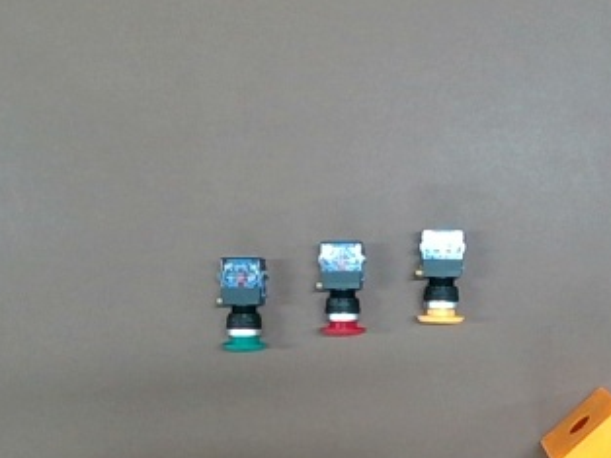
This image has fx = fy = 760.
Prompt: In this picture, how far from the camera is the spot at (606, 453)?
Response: Roughly 54.4 centimeters

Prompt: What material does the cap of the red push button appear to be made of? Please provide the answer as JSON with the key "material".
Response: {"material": "plastic"}

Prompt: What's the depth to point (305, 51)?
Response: Roughly 65.9 centimeters

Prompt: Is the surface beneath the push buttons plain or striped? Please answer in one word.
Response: Plain

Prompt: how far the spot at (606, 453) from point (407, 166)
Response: Roughly 28.5 centimeters

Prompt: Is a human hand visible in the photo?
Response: No, none is visible.

